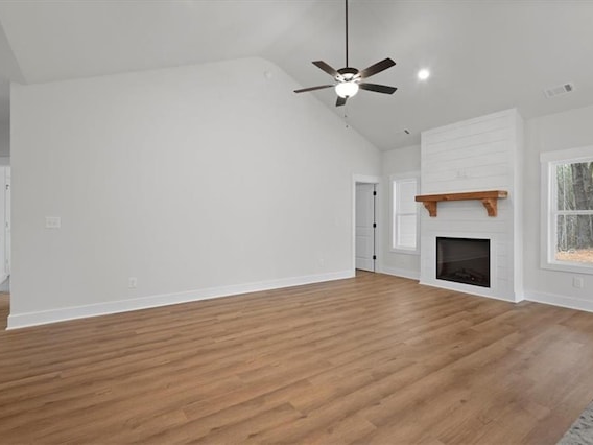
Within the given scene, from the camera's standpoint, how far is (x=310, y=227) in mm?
5976

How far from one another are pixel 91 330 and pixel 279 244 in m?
2.95

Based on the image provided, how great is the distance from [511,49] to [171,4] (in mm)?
3912

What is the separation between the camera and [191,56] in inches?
175

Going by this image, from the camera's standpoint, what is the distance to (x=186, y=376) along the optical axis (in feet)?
8.27

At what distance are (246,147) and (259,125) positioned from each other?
0.47 metres

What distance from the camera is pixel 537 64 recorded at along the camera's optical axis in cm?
383

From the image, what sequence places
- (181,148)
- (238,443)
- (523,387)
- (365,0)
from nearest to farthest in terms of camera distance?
(238,443) → (523,387) → (365,0) → (181,148)

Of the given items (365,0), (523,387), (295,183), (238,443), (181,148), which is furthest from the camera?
(295,183)

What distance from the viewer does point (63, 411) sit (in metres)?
2.09

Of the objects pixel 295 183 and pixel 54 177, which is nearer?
pixel 54 177

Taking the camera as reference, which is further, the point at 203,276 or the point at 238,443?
the point at 203,276

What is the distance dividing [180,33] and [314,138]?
2.92 meters

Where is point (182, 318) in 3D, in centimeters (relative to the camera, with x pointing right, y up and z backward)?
(-141, -118, -396)

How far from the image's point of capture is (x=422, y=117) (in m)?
5.49

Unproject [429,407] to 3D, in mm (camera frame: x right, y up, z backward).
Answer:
(873, -1214, -2054)

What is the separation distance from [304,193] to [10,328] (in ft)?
14.4

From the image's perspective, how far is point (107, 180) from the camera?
4.16 metres

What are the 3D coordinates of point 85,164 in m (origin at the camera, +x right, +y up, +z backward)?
(-2.64, 0.72, -4.02)

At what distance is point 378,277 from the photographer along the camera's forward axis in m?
6.53

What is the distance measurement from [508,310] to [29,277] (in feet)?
19.5

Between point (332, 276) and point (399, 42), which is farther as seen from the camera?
point (332, 276)

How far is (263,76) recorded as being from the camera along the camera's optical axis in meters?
5.40
